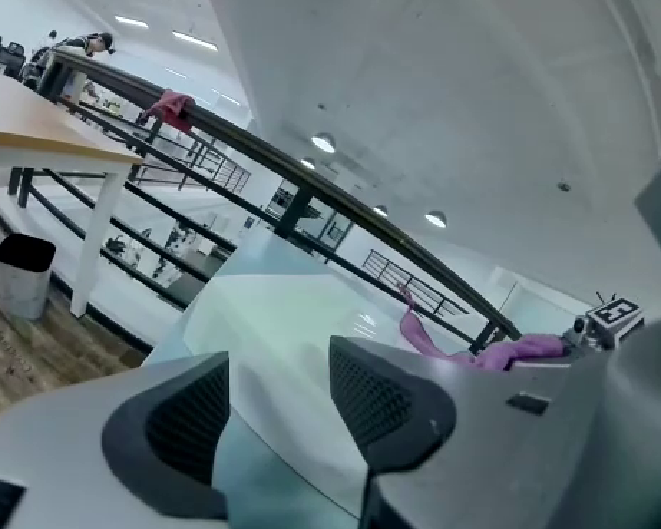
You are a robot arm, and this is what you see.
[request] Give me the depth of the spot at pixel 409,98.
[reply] 2.81 m.
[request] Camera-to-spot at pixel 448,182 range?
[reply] 4.24 m.
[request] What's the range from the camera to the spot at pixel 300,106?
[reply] 4.14 m.
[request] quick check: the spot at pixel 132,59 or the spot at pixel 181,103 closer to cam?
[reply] The spot at pixel 181,103.
